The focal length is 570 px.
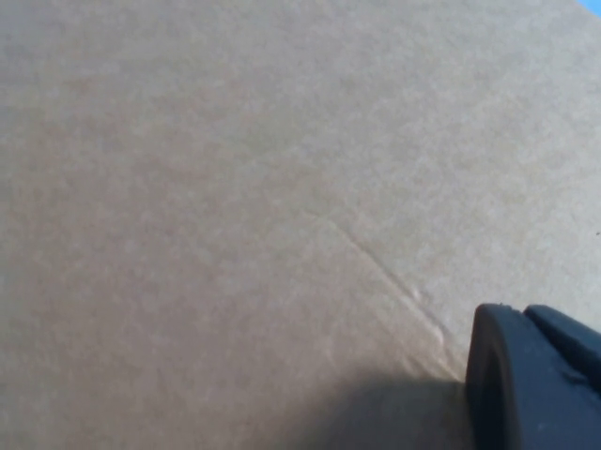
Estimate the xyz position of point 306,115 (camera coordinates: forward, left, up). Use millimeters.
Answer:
(145, -3, 30)

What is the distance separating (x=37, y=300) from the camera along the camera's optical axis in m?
0.11

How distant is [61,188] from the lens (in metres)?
0.12

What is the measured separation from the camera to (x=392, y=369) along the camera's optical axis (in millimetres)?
113

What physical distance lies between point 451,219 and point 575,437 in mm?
70

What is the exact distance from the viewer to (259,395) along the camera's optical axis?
0.10 metres

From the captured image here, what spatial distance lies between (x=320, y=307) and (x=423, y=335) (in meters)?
0.02

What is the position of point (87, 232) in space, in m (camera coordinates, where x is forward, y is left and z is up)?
(0.115, 0.042, 0.000)

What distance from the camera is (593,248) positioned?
13.9cm

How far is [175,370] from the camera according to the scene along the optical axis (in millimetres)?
104

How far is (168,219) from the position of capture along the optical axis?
120 mm

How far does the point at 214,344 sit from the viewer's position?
4.25 inches

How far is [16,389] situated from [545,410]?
84 mm

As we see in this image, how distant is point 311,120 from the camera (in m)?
0.14

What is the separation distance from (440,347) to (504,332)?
0.02 m

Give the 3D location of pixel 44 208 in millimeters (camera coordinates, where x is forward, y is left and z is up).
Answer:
(117, 51, 5)

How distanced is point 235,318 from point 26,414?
39mm
